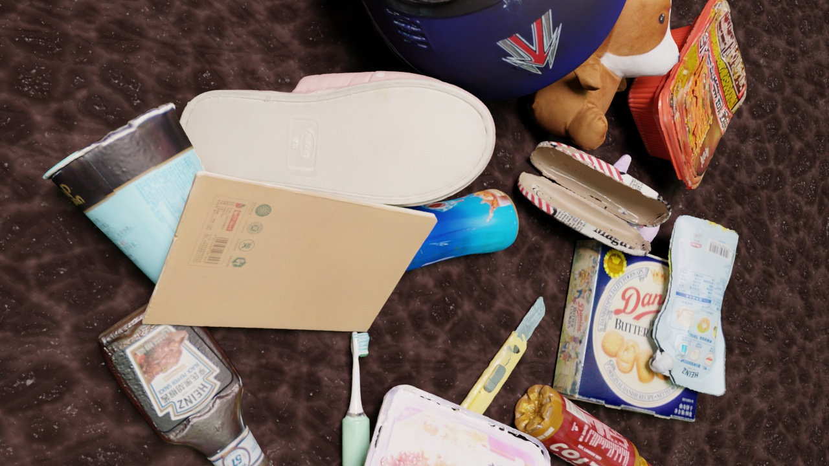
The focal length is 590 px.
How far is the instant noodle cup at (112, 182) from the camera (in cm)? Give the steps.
Opposite edges: (45, 172), (157, 280)
True size: about 12.5 cm
Size in pixels = sqrt((157 - 45)^2 + (280 - 172)^2) = 156 px
Distance from the camera = focal length * true size / size in pixels = 590 * 12.5 / 156 = 47.3 cm
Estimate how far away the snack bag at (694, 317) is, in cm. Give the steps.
Opposite edges: (701, 219), (685, 387)
True size: about 19.4 cm
Size in pixels = sqrt((701 - 685)^2 + (387 - 219)^2) = 169 px
Distance from the camera = focal length * true size / size in pixels = 590 * 19.4 / 169 = 67.7 cm
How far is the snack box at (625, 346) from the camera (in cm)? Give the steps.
Opposite edges: (614, 248), (614, 408)
True size: about 18.7 cm
Size in pixels = 408 - 248 = 160 px
Distance from the camera = focal length * true size / size in pixels = 590 * 18.7 / 160 = 69.0 cm
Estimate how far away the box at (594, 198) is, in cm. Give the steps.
Opposite edges: (533, 150), (666, 220)
True size: about 16.5 cm
Size in pixels = sqrt((666 - 533)^2 + (220 - 150)^2) = 150 px
Distance from the camera = focal length * true size / size in pixels = 590 * 16.5 / 150 = 64.9 cm
